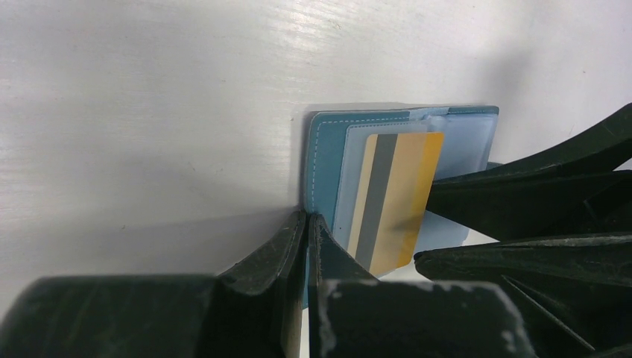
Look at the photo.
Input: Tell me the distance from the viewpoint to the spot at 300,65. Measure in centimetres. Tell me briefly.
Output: The distance from the camera to the spot at 300,65 is 12.4 cm.
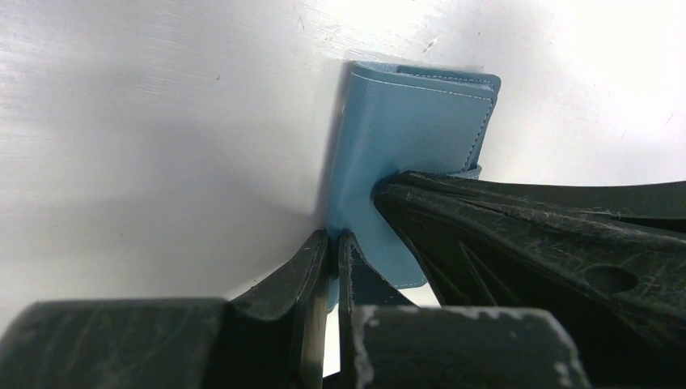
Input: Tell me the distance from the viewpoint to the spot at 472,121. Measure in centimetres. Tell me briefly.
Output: The distance from the camera to the spot at 472,121 is 15.1 cm.
